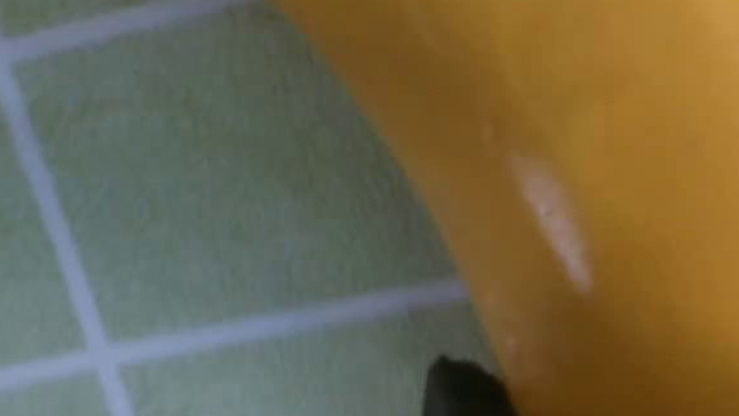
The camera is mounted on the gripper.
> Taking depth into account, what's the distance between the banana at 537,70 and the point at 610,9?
0.006 m
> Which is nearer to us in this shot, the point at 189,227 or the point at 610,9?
the point at 610,9
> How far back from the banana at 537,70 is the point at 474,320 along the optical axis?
0.048 m
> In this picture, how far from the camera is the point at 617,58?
0.085 m
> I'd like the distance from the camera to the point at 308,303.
0.134 m
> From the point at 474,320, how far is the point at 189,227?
0.034 m
